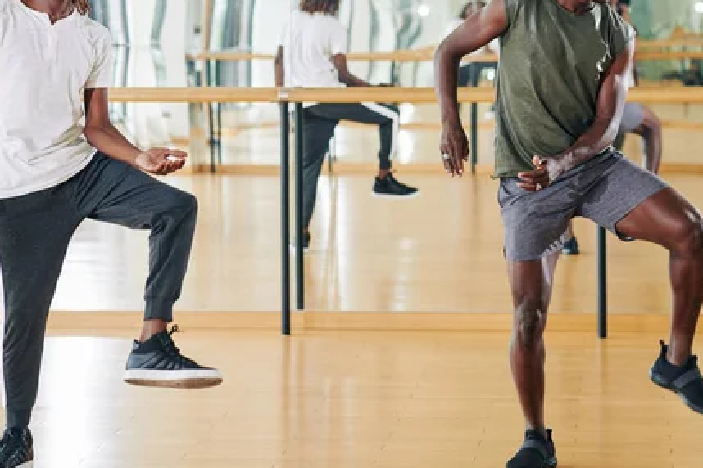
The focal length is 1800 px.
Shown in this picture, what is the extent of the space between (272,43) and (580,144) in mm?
7921

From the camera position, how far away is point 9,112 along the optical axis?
485 centimetres

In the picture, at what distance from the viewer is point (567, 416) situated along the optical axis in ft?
18.8

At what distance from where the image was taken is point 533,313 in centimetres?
502

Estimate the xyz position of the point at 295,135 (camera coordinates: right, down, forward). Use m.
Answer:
(-0.23, -0.41, 7.40)

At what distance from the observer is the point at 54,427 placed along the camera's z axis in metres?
5.60

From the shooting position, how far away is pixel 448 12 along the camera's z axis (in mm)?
12137

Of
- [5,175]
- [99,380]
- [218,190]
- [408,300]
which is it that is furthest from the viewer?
[218,190]

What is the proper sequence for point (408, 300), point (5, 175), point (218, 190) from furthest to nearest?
point (218, 190) > point (408, 300) > point (5, 175)

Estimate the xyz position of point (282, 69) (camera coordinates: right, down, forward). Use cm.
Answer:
(-41, -98, 1067)

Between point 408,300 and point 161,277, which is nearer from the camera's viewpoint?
point 161,277

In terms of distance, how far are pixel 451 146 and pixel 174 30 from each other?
8.07 m

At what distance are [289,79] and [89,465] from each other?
204 inches

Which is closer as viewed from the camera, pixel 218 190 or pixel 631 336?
pixel 631 336

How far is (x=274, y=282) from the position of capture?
835cm

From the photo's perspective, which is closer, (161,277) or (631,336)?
(161,277)

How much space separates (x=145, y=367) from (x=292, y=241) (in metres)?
4.34

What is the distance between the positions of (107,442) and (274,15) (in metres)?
7.26

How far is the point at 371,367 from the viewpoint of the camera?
21.7 feet

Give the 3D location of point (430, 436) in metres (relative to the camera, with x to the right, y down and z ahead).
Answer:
(0.24, 0.61, 5.46)

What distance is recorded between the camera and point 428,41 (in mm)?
12185

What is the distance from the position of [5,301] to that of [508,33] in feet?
5.15

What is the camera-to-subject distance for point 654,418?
224 inches
